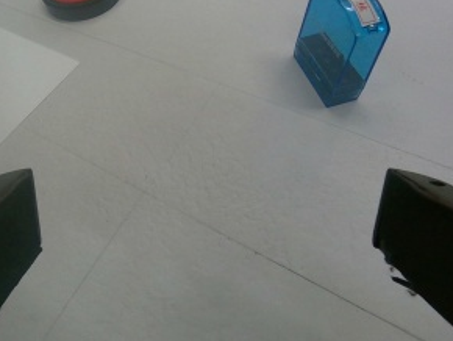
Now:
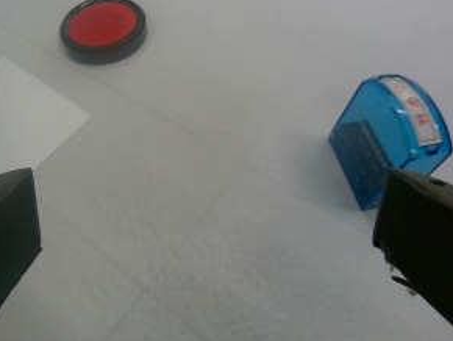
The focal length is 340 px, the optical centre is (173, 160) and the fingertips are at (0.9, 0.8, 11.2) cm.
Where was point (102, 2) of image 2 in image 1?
out of view
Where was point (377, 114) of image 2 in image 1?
[328, 13]
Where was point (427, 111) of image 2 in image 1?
[366, 0]
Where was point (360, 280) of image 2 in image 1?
[330, 161]
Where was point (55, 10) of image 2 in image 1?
out of view
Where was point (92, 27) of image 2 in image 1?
out of view
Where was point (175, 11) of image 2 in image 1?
out of view
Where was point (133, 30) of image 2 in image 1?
out of view
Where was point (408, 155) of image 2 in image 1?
[354, 39]
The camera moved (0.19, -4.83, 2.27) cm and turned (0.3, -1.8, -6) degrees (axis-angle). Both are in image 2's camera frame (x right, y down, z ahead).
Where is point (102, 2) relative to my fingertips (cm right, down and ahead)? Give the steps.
In image 1: out of view, so can't triangulate
Depth: about 28.2 cm
Right of the camera = (x - centre x) * depth / focal length = (102 - 173) * 28.2 / 340 = -5.9 cm
Down from the camera = (y - centre y) * depth / focal length = (2 - 160) * 28.2 / 340 = -13.1 cm
From the fingertips = (right, down, depth) - fingertips = (-5.9, -13.1, 28.2) - (0.9, 0.8, 11.2) = (-6.8, -13.9, 17.0) cm
Between the fingers? no
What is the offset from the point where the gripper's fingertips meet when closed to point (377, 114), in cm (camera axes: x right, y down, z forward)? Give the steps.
In image 1: (328, 13)
Lens distortion: small
With the camera's turn undone = (328, 13) rotated by (-0.3, 1.8, 6) degrees = (355, 31)
Parallax in y = 31 - 114 = -83 px
Pixels from centre = 31 - 160 = -129 px
Depth = (focal length * move down - pixels from centre * move ahead) / parallax = (340 * (-4.83) - (-129) * 2.27) / (-83) = (-1642.2 - (-292.83)) / (-83) = -1349.37 / (-83) = 16.3 cm
Right of the camera = (x - centre x) * depth / focal length = (377 - 173) * 16.3 / 340 = 9.8 cm
Down from the camera = (y - centre y) * depth / focal length = (114 - 160) * 16.3 / 340 = -2.2 cm
From the fingertips = (right, down, depth) - fingertips = (9.8, -2.2, 16.3) - (0.9, 0.8, 11.2) = (8.9, -3.0, 5.1) cm
Between the fingers? no
